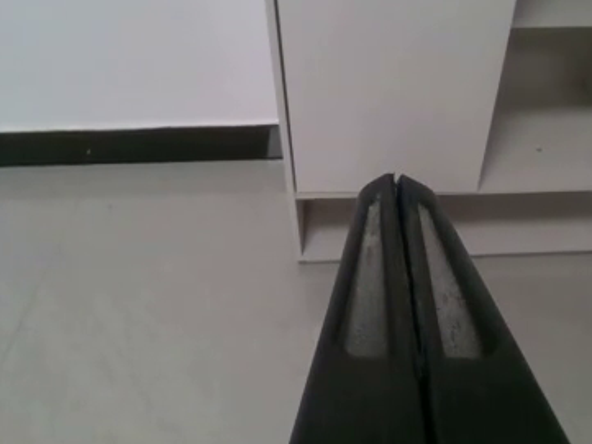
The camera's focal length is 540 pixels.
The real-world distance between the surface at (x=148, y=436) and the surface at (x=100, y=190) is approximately 42.4 centimeters.
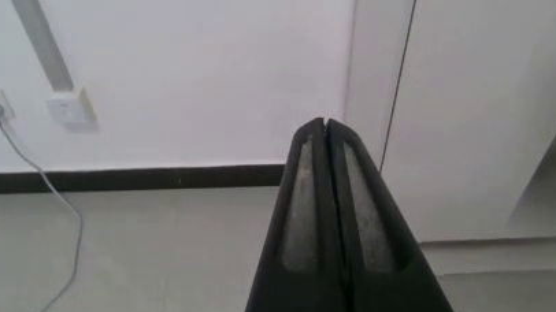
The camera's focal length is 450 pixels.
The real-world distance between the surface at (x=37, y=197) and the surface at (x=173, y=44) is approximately 49.2 centimeters.
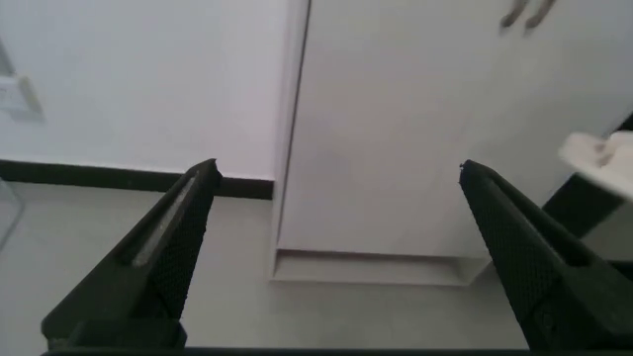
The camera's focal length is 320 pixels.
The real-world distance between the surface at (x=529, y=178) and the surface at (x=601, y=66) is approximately 18.1 centimeters.
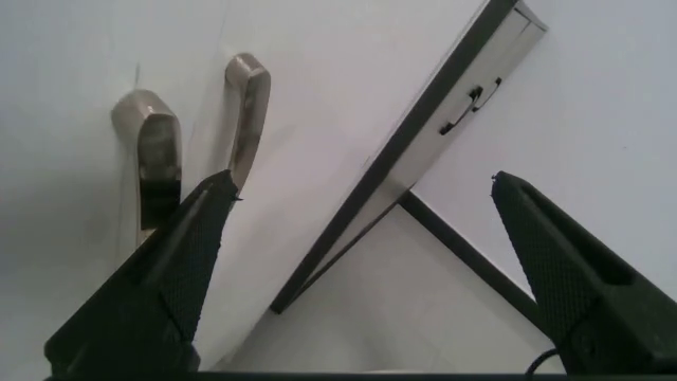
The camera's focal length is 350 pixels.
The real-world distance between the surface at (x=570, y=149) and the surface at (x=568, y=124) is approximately 6.8 centimeters.
